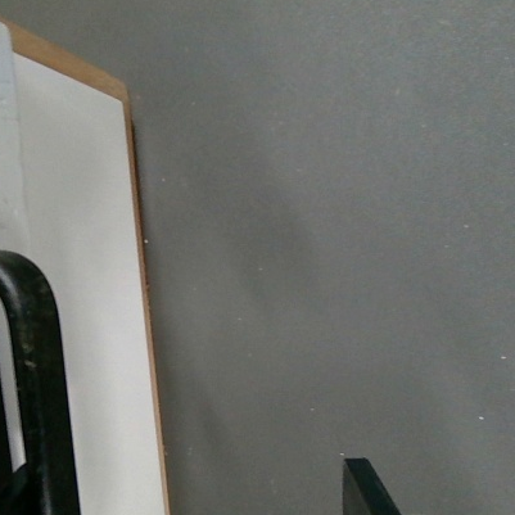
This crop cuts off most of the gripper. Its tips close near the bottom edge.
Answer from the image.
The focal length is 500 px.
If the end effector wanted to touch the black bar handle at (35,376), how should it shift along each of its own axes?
left 0.036 metres; up 0.049 metres; back 0.042 metres
